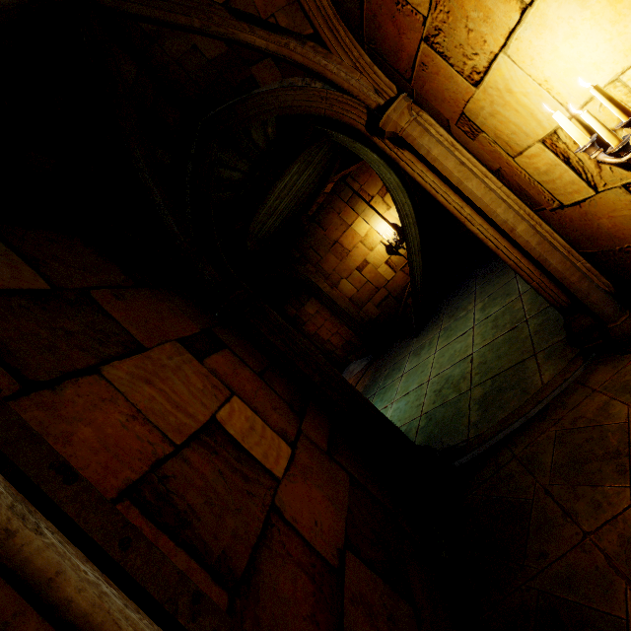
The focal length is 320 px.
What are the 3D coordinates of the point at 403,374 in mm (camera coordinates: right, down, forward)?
(2336, 1553, 8352)

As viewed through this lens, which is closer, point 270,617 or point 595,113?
point 270,617

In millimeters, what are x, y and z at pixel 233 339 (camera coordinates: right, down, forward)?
(-990, 291, 3795)

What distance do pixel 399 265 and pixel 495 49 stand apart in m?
10.2

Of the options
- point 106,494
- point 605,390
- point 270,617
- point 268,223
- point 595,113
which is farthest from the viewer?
point 268,223

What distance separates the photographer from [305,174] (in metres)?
8.02

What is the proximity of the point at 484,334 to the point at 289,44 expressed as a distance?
5.73m

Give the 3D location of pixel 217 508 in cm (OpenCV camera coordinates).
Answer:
(-58, 114, 187)

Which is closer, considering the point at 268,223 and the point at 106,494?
the point at 106,494

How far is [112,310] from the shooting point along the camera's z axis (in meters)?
2.60

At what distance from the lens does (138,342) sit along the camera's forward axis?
251 centimetres

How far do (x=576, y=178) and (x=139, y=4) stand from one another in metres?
3.90

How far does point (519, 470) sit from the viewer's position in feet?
11.2

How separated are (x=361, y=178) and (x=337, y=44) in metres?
8.49

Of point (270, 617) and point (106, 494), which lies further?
point (270, 617)

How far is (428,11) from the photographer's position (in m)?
2.35

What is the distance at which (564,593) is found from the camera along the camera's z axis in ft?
7.63

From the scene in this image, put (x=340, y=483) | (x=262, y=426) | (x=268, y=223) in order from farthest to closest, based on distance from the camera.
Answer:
1. (x=268, y=223)
2. (x=340, y=483)
3. (x=262, y=426)

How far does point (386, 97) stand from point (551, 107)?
1910 millimetres

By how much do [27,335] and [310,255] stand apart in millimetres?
11115

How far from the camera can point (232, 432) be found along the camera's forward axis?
8.16 ft

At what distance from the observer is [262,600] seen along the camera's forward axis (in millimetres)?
1639

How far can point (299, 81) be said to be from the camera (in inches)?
150
